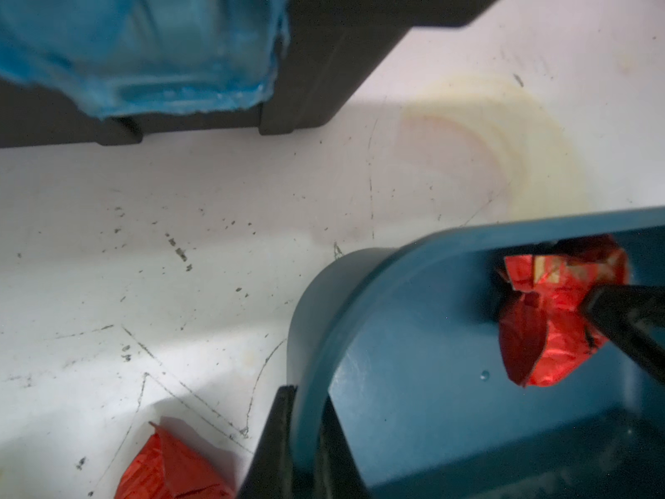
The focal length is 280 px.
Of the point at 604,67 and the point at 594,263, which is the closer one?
the point at 594,263

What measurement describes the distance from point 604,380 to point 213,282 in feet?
0.81

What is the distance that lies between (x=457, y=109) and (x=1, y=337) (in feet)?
0.83

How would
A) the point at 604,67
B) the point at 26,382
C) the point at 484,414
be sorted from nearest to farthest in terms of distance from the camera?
the point at 26,382
the point at 484,414
the point at 604,67

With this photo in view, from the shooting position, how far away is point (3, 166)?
0.340 ft

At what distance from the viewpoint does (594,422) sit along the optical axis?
0.20m

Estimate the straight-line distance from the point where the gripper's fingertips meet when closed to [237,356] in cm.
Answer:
5.4

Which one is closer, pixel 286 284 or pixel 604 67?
pixel 286 284

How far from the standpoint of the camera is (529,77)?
0.19 meters

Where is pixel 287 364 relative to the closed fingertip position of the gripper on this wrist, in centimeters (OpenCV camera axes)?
(-1.2, 0.5, 4.3)

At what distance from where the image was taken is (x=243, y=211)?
135mm

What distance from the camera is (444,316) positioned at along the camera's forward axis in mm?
161

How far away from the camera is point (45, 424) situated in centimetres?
11.0

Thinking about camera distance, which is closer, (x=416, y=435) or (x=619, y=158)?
(x=416, y=435)

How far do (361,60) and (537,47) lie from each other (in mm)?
176

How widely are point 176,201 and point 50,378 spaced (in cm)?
9.1

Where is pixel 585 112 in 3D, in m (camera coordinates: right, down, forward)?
(0.166, -0.085, 0.204)

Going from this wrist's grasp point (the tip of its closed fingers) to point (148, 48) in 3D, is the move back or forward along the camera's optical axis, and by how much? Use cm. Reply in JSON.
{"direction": "back", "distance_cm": 5.3}

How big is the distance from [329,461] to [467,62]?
0.20 metres

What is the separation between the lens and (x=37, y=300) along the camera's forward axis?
108 mm

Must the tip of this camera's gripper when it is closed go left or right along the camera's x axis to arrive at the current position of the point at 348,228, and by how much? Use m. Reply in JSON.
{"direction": "right", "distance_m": 0.019}

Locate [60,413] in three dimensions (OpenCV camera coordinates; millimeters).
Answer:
(-120, 68, 111)

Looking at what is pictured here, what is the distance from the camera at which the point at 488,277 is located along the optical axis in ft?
0.54

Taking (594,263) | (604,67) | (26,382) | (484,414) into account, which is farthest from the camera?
(604,67)

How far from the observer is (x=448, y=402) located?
16.5 cm

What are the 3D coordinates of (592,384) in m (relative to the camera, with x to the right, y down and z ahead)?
(0.161, 0.079, 0.198)

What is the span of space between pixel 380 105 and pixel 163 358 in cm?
16.6
